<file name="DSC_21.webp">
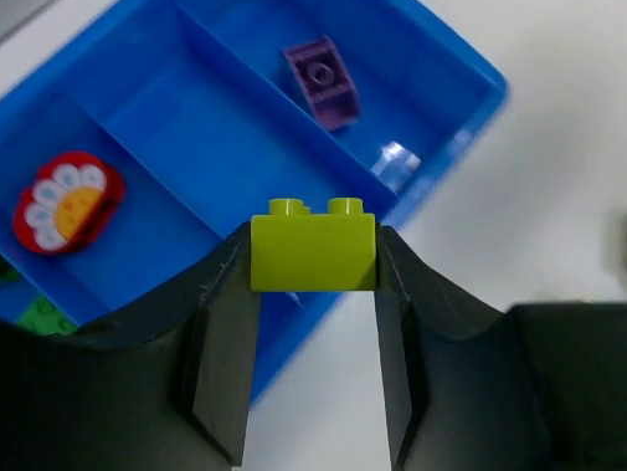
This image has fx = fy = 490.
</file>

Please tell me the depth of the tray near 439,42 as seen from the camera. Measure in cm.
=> about 28.4 centimeters
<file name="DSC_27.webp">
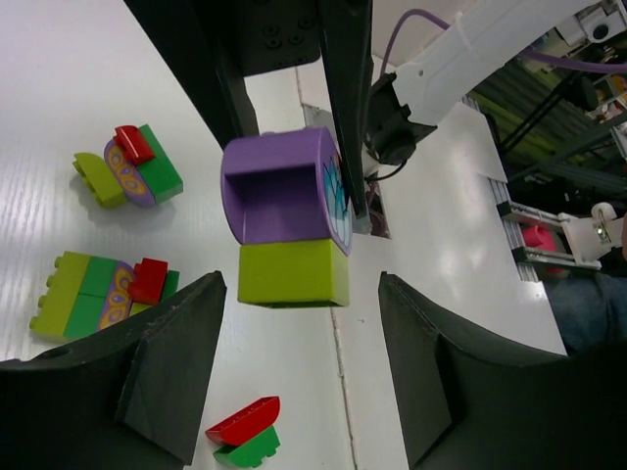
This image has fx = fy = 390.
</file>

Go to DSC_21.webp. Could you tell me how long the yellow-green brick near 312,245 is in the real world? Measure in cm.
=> about 3.3 centimeters
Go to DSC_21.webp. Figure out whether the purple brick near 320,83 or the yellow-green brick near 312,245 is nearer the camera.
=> the yellow-green brick
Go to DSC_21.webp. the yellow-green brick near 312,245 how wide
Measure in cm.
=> about 2.0 centimeters
